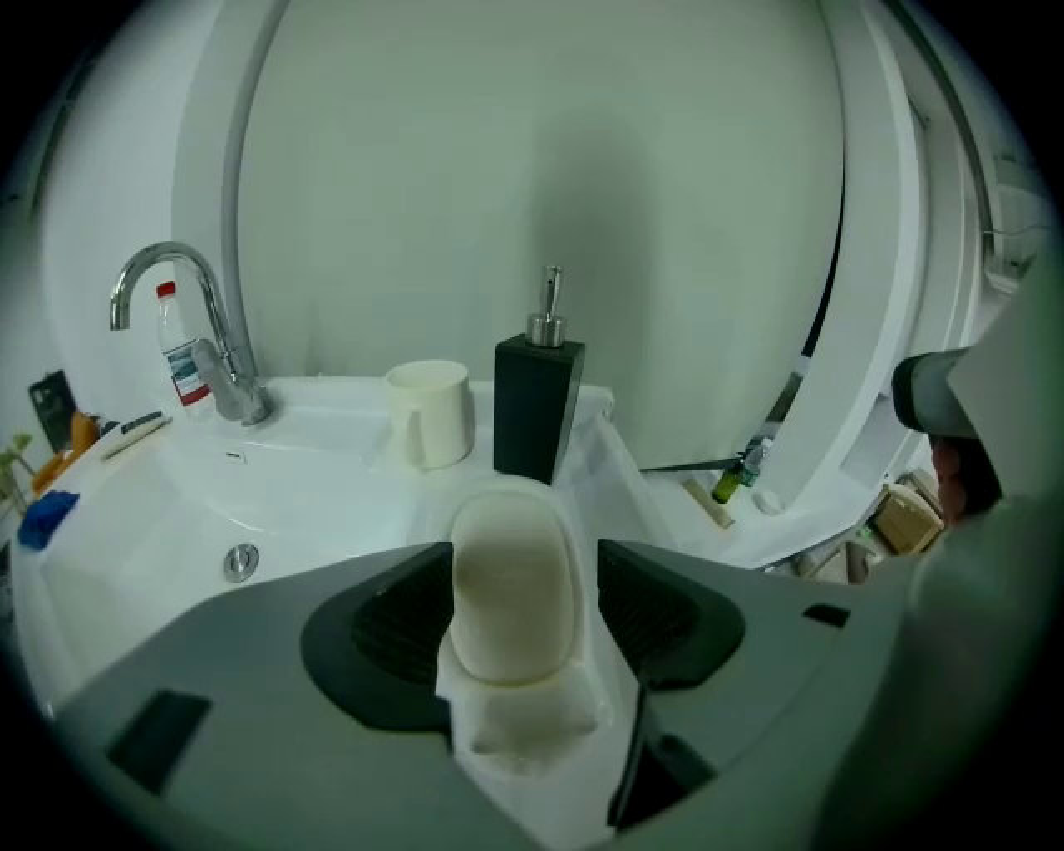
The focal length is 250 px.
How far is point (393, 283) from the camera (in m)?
0.421
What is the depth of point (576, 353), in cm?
20.3
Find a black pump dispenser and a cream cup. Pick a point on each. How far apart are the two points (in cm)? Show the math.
Black pump dispenser: at (537, 409), depth ≈ 21.1 cm
Cream cup: at (431, 413), depth ≈ 23.0 cm
Offset in the image plane ≈ 10.1 cm
Depth offset = 23.0 - 21.1 = 1.9 cm
Distance = √(offset in the image plane² + depth offset²) = √(10.1² + 1.9²) = 10.3 cm
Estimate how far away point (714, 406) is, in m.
0.646
